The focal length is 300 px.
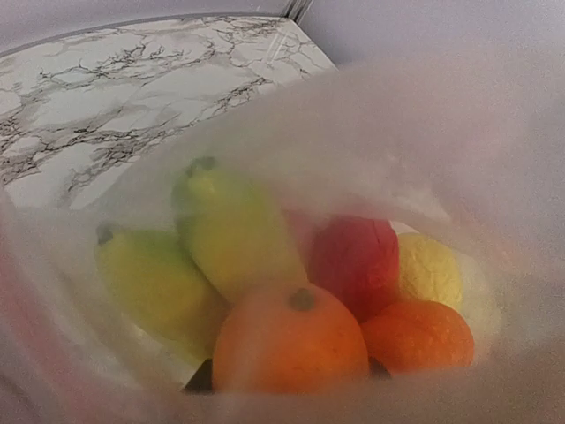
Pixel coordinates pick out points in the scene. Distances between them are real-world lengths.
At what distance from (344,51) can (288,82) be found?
187 millimetres

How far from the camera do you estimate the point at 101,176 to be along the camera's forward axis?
243 millimetres

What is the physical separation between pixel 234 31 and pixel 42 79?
30.4 centimetres

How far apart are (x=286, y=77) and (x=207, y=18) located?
0.179 metres

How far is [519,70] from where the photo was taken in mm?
300

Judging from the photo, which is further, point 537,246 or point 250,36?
point 250,36

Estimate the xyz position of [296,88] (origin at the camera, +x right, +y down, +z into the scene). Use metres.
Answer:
(0.012, -0.189, 0.410)

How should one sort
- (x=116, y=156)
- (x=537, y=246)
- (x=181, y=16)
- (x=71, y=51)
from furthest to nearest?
(x=181, y=16) → (x=537, y=246) → (x=71, y=51) → (x=116, y=156)

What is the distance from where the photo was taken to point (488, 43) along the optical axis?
316 millimetres

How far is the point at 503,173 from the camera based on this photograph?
36.9cm

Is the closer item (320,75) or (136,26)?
(136,26)

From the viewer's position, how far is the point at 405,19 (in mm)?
394

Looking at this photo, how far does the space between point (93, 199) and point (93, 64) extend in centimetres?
19.7

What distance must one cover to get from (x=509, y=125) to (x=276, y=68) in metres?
0.367

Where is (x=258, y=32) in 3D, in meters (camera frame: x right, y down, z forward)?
(-0.051, -0.321, 0.446)

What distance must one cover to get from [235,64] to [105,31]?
0.205 metres

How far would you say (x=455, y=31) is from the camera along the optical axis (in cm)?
34.4

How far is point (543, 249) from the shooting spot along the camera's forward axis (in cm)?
34.5

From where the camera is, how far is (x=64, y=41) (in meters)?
0.280

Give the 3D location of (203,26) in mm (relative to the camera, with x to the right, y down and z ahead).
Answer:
(-135, -308, 398)

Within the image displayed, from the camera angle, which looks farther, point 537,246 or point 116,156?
point 537,246

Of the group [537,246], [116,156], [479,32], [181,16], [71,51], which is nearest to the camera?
[116,156]

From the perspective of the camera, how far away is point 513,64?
0.303m
